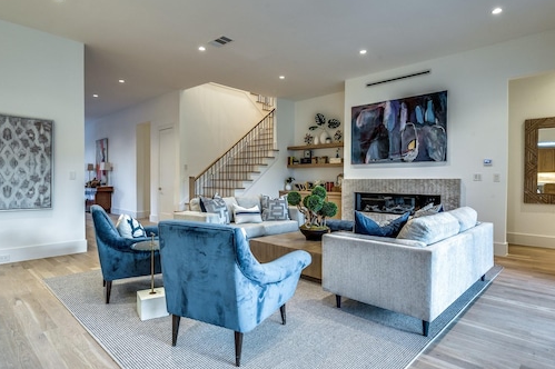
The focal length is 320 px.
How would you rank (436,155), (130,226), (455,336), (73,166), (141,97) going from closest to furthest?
(455,336) → (130,226) → (73,166) → (436,155) → (141,97)

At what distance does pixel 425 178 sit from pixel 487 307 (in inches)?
116

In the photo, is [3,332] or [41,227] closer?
[3,332]

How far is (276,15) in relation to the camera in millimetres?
3857

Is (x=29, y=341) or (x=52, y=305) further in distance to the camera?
(x=52, y=305)

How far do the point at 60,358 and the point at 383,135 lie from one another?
5.55 metres

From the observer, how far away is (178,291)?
6.87 feet

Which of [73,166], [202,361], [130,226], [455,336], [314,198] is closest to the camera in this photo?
[202,361]

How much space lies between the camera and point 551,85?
5.51m

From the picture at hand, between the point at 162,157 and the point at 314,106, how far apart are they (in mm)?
3980

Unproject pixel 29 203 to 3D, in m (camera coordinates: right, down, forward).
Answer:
(-3.31, 0.26, 4.16)

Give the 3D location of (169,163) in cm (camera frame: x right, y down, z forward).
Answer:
(-263, -50, 774)

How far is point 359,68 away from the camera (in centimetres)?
587

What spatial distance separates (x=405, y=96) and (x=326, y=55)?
167cm

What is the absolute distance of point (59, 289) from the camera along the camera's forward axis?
3.18 meters

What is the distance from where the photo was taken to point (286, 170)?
8385mm

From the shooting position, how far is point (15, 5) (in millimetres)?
3518

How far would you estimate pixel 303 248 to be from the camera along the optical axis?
11.2 ft

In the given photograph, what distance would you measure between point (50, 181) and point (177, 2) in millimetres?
2958

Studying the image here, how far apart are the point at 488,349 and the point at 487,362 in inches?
7.6

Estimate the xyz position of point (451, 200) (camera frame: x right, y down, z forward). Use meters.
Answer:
(2.74, 0.25, 5.31)

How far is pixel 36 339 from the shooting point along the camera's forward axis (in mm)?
2223

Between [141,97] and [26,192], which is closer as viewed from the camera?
[26,192]
